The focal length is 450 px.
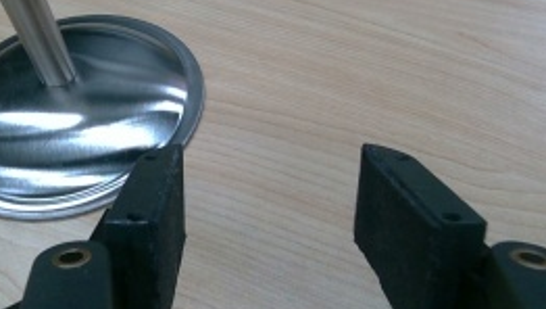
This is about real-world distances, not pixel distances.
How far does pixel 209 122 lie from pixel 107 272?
17.4 cm

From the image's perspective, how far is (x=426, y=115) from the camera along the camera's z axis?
0.241 metres

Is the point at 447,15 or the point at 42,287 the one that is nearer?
the point at 42,287

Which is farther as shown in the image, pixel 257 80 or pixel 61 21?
pixel 61 21

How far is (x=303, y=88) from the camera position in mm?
251

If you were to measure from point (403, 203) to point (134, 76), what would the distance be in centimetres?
19.7

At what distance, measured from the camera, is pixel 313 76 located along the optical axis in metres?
0.257

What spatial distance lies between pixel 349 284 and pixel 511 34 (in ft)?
0.627

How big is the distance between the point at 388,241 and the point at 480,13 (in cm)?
25.1

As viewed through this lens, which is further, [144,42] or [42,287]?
[144,42]

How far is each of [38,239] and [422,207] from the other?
0.573ft

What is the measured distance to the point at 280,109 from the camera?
0.241 metres

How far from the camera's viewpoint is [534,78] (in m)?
0.259

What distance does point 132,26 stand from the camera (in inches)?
10.80

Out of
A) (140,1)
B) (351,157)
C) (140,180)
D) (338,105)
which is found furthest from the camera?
(140,1)

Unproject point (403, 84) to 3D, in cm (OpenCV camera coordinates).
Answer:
(7.1, -3.8, 25.4)

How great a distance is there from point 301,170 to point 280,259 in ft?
0.154

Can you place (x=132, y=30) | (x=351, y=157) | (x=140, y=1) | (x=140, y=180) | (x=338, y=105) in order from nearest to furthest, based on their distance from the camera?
(x=140, y=180) → (x=351, y=157) → (x=338, y=105) → (x=132, y=30) → (x=140, y=1)

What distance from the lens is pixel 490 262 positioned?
0.071 meters

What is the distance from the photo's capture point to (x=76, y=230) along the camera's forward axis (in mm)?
196

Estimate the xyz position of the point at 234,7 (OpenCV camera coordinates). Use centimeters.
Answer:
(-2.5, -9.5, 29.2)

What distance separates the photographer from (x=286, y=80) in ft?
0.833

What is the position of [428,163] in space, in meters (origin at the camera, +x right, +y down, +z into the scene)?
(0.073, 0.004, 0.224)
